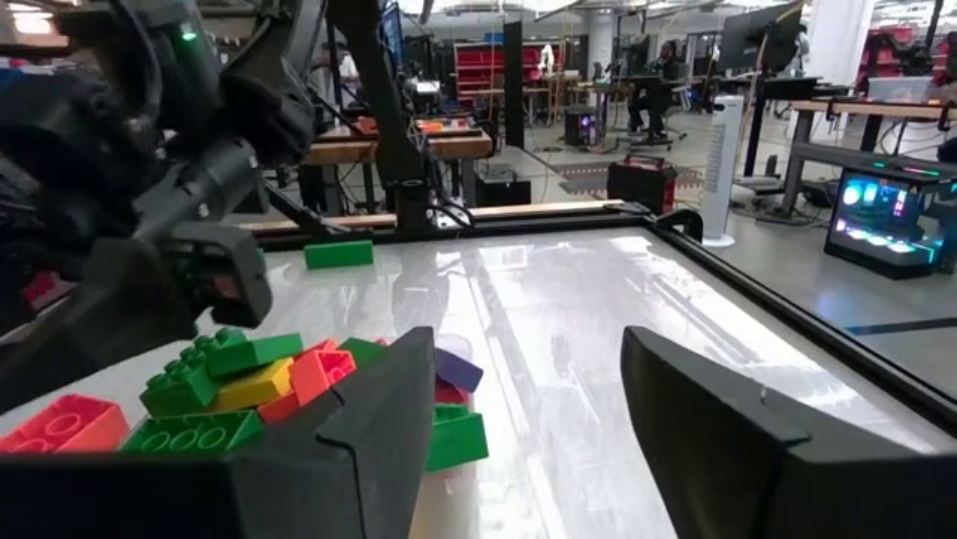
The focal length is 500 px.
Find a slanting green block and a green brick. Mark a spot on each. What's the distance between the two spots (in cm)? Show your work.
Slanting green block: at (350, 253), depth ≈ 67.5 cm
Green brick: at (234, 358), depth ≈ 24.2 cm
Gap in the image plane ≈ 8.3 cm
Depth gap = 67.5 − 24.2 = 43.3 cm
Total distance = √(gap in the image plane² + depth gap²) = √(8.3² + 43.3²) = 44.1 cm
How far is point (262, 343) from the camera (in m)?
0.245
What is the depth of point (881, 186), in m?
2.555
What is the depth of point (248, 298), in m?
0.235
